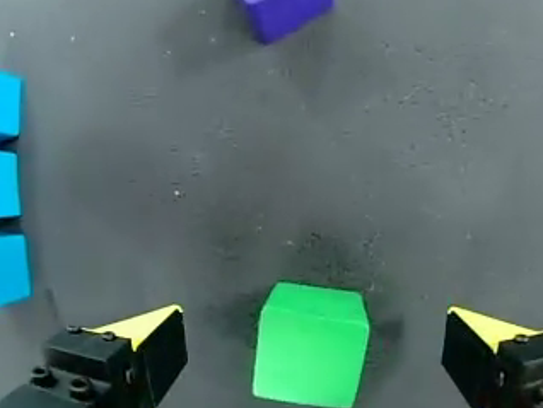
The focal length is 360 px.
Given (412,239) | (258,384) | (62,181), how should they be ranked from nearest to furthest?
(258,384) < (412,239) < (62,181)

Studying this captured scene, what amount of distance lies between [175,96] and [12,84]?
9.2 centimetres

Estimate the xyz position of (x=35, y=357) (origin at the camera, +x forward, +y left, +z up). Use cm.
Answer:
(14.7, 12.7, -8.2)

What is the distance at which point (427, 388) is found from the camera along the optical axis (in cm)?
11.5

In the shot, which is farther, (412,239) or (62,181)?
(62,181)

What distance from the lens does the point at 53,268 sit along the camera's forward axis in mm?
141

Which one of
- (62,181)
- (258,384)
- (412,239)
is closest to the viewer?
(258,384)

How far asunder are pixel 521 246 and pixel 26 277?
0.695 ft

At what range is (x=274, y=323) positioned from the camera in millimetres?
93

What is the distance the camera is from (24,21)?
0.143 meters

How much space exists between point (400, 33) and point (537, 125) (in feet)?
0.205

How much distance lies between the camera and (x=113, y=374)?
0.221 feet

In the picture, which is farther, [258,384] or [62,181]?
[62,181]

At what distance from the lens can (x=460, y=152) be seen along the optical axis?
0.111m

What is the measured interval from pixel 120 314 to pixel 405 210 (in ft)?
0.387

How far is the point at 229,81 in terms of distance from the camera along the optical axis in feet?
0.405

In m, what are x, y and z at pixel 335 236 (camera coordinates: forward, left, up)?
(0.119, -0.021, -0.011)

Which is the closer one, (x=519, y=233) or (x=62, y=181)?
(x=519, y=233)

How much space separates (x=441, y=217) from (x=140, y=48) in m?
0.131

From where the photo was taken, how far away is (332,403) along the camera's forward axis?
0.299 ft

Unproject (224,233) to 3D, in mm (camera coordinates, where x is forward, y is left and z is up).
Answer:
(125, 17, -10)

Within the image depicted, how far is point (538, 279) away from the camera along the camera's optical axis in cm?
10.6

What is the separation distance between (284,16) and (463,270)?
4.18 inches
